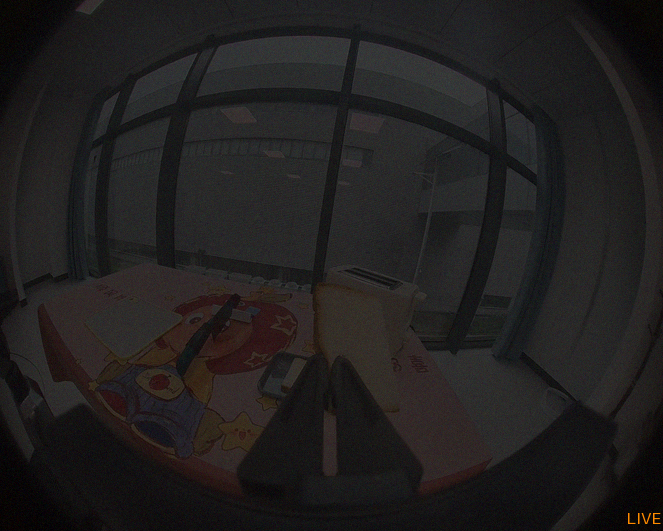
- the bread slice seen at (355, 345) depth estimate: 0.098 m
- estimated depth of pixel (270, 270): 1.474 m
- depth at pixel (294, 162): 1.263 m
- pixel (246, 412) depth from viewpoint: 0.214 m
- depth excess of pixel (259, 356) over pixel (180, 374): 0.124 m
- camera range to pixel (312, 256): 1.437 m
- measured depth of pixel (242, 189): 1.315 m
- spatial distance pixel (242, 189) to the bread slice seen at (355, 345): 1.574 m
